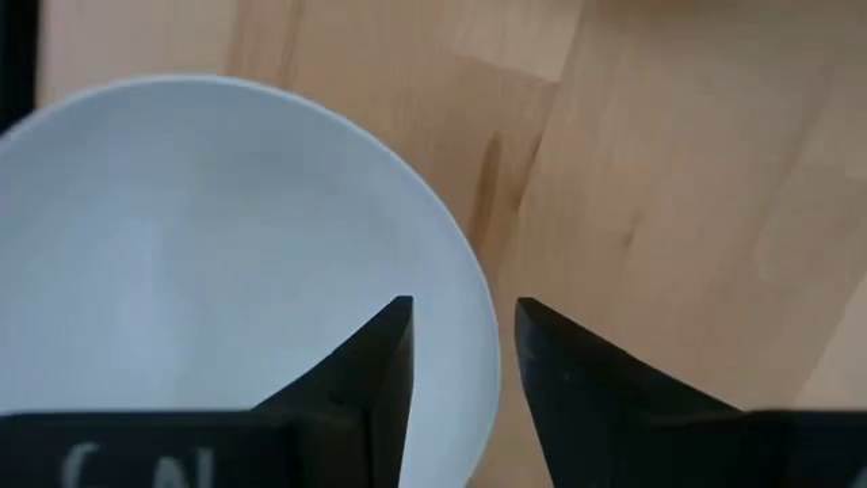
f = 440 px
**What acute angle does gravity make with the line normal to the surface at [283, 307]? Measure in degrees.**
5°

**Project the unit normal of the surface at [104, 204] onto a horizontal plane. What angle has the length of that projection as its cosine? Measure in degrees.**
39°

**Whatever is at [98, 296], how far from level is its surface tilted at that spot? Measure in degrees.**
48°

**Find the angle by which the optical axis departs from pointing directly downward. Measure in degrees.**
13°

